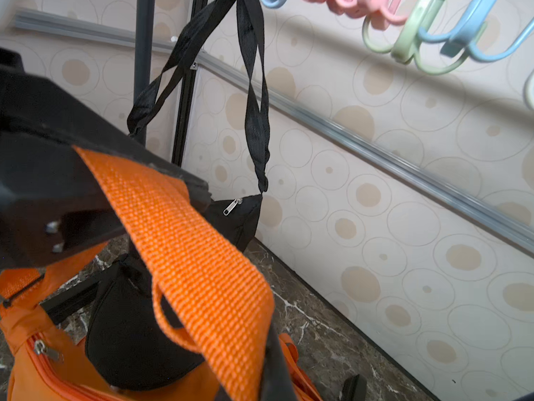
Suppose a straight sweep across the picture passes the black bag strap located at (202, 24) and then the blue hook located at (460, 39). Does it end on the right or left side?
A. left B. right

B

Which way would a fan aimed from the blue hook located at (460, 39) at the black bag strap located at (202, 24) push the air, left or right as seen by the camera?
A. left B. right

A

